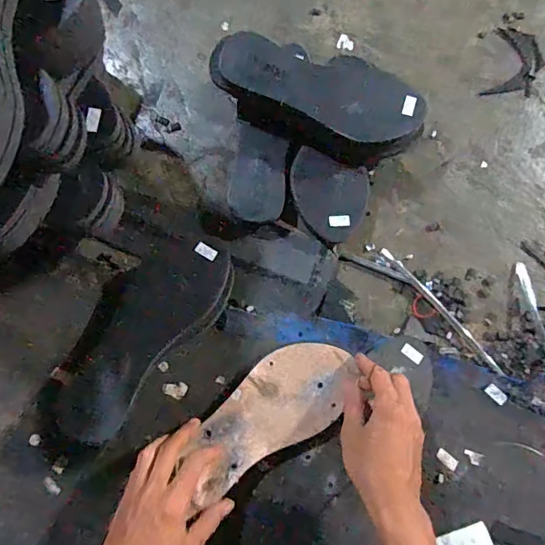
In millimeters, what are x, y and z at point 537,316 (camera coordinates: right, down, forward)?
(318, 52, 561)

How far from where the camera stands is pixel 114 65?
0.60m

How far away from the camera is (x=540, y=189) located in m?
0.59

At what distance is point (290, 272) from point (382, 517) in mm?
267

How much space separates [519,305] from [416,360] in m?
0.15

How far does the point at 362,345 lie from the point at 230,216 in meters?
0.21

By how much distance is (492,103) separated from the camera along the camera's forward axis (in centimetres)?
61.1

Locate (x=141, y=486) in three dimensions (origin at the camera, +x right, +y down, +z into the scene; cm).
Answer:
(-11.7, 19.1, 43.9)

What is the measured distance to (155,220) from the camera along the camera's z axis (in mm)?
546

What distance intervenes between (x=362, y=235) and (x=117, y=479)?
380 mm

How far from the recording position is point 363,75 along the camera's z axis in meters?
0.53

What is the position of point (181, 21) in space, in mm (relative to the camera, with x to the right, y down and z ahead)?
(-122, -337, 616)

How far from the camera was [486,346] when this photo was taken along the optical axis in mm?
563

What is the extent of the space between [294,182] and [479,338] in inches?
11.48

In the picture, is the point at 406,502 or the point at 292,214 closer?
the point at 406,502

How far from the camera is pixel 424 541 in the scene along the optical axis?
0.39m

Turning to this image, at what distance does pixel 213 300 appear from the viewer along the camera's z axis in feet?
1.77

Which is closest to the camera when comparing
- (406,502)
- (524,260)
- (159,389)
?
(406,502)

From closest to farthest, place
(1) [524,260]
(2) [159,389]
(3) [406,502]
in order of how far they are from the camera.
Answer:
1. (3) [406,502]
2. (2) [159,389]
3. (1) [524,260]

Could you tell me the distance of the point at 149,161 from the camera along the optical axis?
571mm

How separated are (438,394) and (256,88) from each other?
40.9 cm

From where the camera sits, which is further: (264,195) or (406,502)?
(264,195)

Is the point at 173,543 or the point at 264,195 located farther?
the point at 264,195
